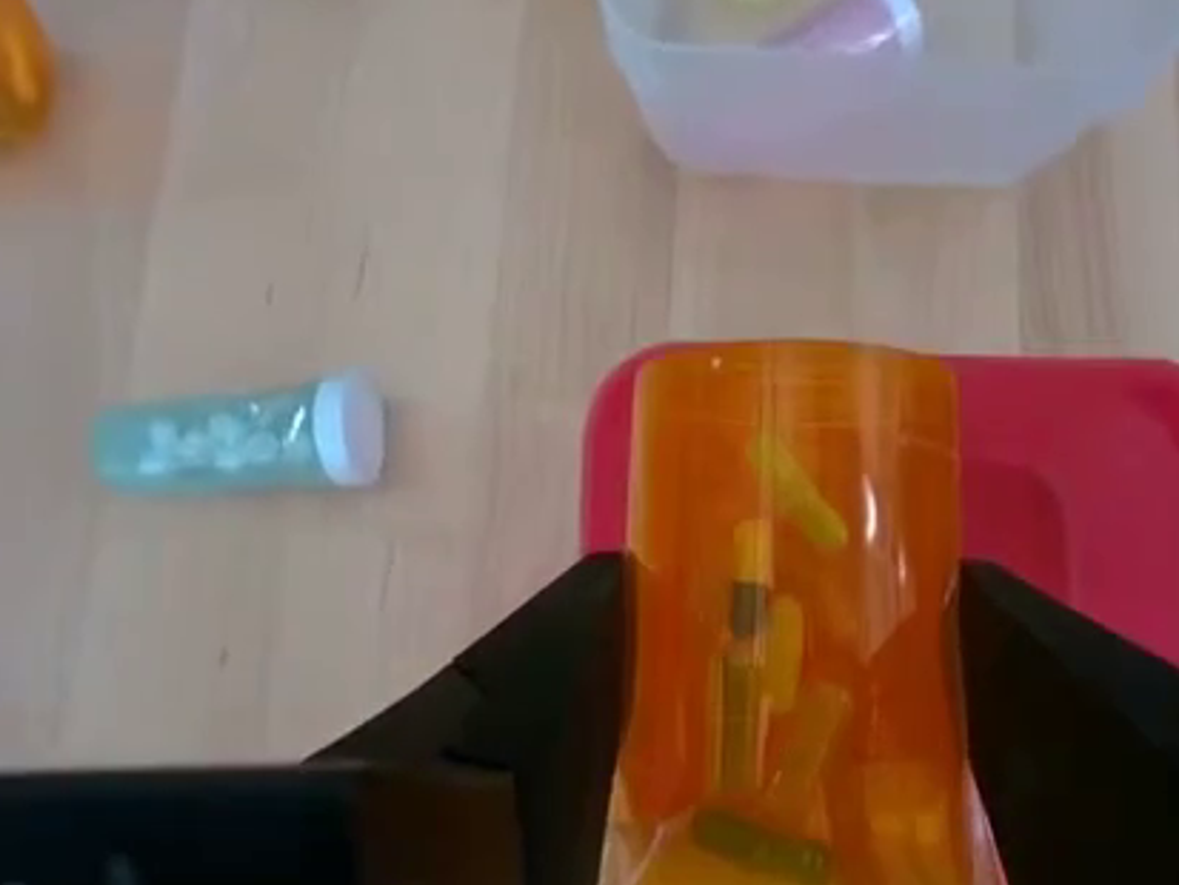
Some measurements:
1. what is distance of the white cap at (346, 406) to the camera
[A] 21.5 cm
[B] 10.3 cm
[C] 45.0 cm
A
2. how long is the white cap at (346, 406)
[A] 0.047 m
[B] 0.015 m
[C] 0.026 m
C
